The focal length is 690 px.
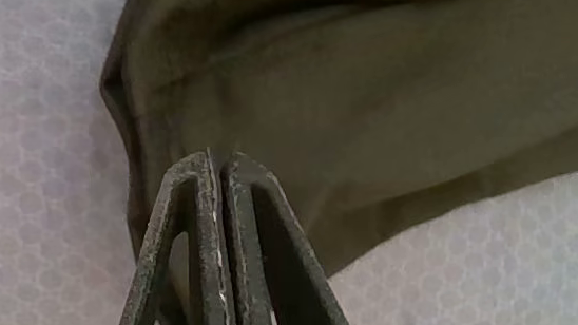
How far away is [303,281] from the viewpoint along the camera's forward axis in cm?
10.2

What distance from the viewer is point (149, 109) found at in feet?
0.503

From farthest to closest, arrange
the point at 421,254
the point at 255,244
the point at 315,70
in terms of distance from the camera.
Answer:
the point at 421,254 > the point at 315,70 > the point at 255,244

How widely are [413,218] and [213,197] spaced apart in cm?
10.3

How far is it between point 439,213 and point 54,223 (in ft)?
0.366

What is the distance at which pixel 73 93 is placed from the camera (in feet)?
0.623

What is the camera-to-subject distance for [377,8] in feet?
0.593

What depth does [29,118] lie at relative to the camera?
186 millimetres

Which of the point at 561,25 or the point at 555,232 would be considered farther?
the point at 555,232

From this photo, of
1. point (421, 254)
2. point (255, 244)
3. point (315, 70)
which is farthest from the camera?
point (421, 254)

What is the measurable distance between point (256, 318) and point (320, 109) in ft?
0.298

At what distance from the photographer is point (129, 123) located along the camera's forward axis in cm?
15.6

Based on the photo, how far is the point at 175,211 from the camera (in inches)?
4.61

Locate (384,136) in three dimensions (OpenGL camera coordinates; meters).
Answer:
(0.022, 0.006, -0.177)

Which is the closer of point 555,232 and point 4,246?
point 4,246

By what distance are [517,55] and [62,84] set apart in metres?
0.122

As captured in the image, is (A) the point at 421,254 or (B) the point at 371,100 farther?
(A) the point at 421,254

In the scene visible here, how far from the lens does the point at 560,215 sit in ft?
0.785

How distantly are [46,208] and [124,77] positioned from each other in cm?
5.9

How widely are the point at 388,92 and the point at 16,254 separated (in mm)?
112

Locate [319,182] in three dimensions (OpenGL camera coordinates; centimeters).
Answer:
(0.6, -0.5, -16.9)

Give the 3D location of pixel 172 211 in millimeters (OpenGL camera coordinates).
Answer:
(-20, -8, -116)

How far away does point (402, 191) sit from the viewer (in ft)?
0.589
